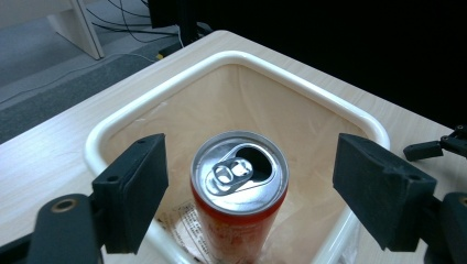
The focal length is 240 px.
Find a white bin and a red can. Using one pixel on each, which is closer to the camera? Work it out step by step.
White bin: at (234, 92), depth ~ 24.3 cm
Red can: at (239, 166), depth ~ 13.5 cm
Depths: 13.5 < 24.3
Answer: red can
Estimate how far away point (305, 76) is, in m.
0.455
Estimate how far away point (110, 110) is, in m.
0.369
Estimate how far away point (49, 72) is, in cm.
142.2
